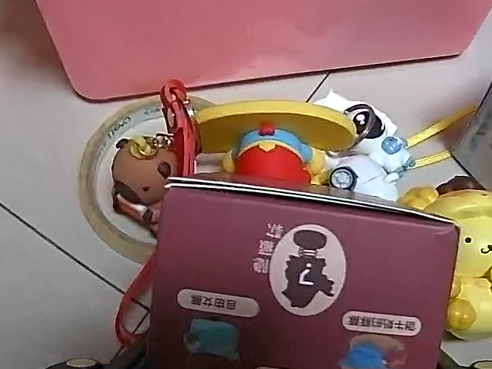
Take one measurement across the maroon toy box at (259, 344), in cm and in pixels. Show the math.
Real span ≈ 6.0 cm
Endpoints: (148, 331), (435, 367)
Span in the image = √((435 - 148)² + (367 - 331)²) = 289 px
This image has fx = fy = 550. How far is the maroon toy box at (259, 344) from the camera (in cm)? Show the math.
Depth = focal length · real span / span in the image = 550 · 6.0 / 289 = 11.4 cm
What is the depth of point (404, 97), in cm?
29.6
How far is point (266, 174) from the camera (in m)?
0.214
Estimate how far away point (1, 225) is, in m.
0.239
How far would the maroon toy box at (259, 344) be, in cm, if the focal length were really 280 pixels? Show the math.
Depth = focal length · real span / span in the image = 280 · 6.0 / 289 = 5.8 cm
